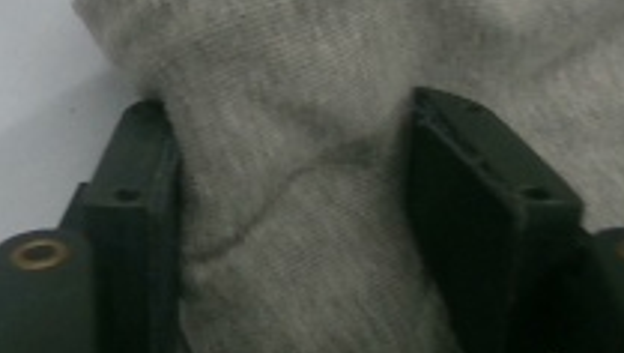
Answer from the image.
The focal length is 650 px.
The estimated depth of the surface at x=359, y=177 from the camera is 0.10 metres.
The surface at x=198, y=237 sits 0.09 metres from the camera.
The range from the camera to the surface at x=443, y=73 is 0.12 metres.
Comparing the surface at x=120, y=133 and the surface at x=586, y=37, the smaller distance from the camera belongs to the surface at x=120, y=133.
